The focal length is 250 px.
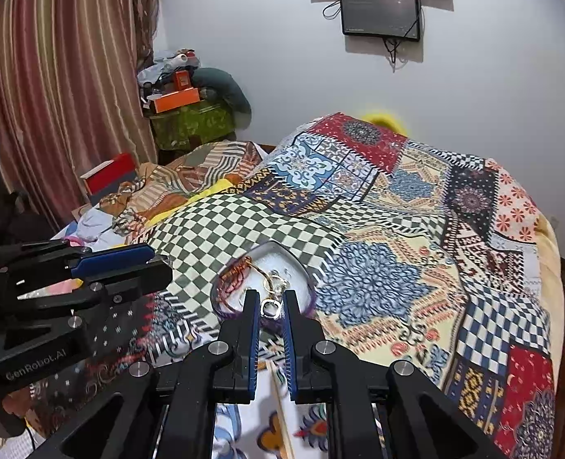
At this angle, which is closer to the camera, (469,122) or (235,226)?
(235,226)

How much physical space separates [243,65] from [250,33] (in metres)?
0.23

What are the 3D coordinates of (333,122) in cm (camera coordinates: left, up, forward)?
(-14.5, 29.9, 65.8)

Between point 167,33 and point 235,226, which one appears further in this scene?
point 167,33

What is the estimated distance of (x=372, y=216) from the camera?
417 mm

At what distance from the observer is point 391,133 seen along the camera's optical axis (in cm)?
64.6

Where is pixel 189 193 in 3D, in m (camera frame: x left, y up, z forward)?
(0.336, 0.132, 0.875)

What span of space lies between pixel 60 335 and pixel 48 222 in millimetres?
1788

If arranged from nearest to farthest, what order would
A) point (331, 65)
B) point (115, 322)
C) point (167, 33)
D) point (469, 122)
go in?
point (115, 322)
point (469, 122)
point (331, 65)
point (167, 33)

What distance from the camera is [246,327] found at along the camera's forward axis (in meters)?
0.09

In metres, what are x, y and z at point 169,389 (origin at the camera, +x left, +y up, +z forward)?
(0.033, -0.048, 0.059)

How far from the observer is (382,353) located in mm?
172

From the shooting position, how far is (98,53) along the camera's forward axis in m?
1.07

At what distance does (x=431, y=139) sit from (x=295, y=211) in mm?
1150

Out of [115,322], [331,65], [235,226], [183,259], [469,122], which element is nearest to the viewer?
[115,322]

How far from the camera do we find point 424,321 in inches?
7.48

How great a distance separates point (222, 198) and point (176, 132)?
1325 mm

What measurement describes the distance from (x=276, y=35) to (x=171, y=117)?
0.82 m

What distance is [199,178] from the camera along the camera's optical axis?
97.1 centimetres

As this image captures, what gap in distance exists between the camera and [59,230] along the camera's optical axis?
1202mm

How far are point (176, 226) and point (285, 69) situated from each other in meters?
1.36

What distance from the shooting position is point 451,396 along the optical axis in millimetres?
151

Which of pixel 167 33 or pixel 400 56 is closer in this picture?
pixel 400 56
